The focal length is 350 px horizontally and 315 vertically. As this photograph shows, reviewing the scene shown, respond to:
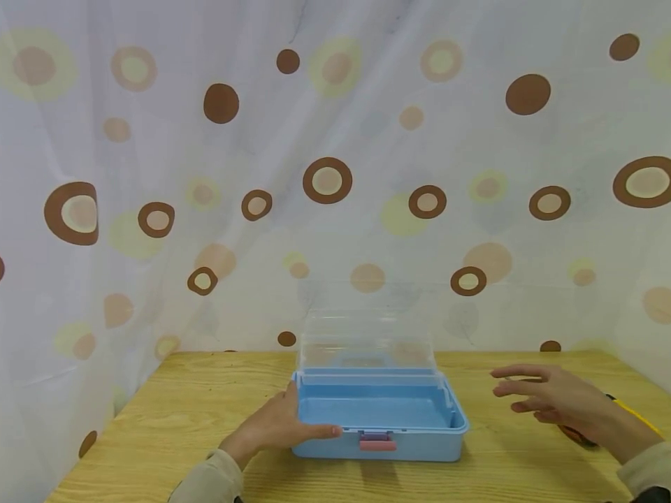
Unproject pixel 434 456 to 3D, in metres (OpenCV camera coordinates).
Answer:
(0.143, 0.330, 0.514)

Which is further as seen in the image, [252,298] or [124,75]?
[252,298]

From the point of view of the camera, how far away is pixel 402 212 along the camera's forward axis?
72.5cm

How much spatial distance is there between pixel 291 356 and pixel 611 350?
0.697 metres

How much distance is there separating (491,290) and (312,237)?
40.1 cm

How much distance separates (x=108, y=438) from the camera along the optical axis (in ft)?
1.814

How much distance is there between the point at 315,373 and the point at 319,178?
0.412 meters

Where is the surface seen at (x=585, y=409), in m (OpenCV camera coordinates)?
(0.287, 0.203, 0.424)

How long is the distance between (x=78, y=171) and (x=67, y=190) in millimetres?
43

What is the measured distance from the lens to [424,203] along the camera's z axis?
712mm

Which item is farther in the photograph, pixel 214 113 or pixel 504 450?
pixel 214 113

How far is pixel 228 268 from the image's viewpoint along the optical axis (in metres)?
0.748

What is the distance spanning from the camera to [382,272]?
0.761 meters

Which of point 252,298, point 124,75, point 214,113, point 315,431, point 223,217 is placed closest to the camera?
point 315,431

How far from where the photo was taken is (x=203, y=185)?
0.669 m

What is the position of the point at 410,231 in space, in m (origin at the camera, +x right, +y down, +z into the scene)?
(0.154, -0.046, 0.738)

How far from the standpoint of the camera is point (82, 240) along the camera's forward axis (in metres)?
0.481

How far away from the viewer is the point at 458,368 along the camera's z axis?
0.740m

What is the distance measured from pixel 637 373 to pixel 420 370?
1.543 feet

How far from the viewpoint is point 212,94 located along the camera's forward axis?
1.988ft

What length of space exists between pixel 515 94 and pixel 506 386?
0.552 metres

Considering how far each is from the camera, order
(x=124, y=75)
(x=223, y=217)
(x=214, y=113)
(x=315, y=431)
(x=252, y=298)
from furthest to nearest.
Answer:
1. (x=252, y=298)
2. (x=223, y=217)
3. (x=214, y=113)
4. (x=124, y=75)
5. (x=315, y=431)

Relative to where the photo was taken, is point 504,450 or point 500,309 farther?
point 500,309
